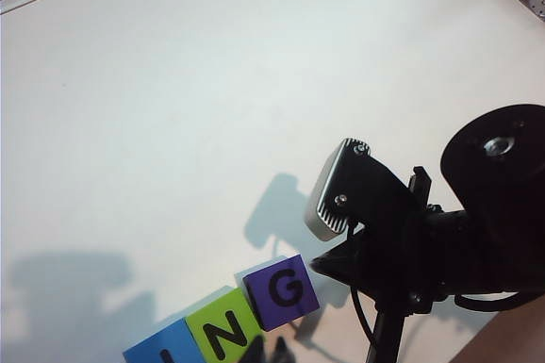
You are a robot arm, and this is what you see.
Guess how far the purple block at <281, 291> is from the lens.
approx. 36.9 centimetres
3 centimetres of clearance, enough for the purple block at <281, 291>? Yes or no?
no
